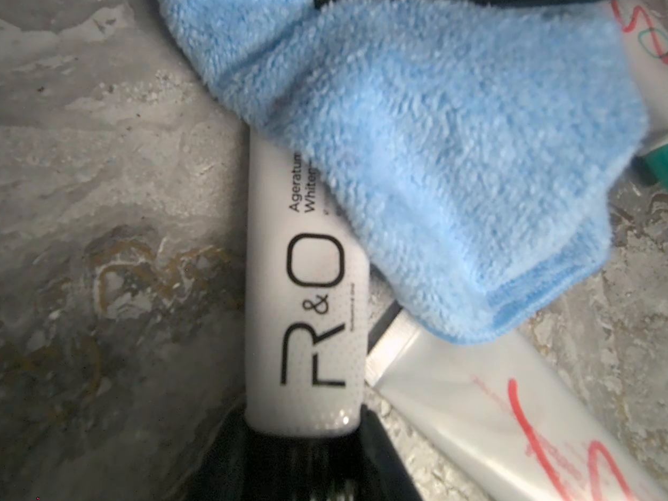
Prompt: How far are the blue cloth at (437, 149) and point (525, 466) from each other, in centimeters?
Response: 9.4 cm

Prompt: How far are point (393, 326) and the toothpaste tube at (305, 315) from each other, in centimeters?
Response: 4.3 cm

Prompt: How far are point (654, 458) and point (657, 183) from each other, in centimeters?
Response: 11.2 cm

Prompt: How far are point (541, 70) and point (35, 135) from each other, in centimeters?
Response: 13.7 cm

